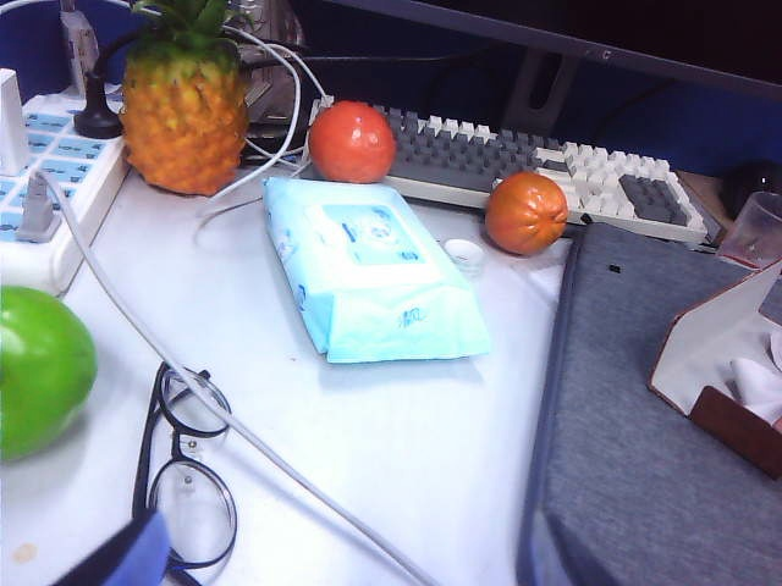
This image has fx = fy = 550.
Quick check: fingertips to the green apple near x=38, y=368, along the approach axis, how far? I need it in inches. 5.1 inches
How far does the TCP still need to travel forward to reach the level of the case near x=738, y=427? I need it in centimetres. 19.4 centimetres
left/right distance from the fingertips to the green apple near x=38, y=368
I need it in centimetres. left: 14.9 centimetres
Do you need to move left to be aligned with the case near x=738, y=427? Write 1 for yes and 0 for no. 0
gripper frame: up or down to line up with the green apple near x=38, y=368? down
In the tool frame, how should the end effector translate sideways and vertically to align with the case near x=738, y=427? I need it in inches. right: 8.4 inches; down: 6.1 inches
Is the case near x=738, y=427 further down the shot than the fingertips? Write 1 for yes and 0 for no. 0
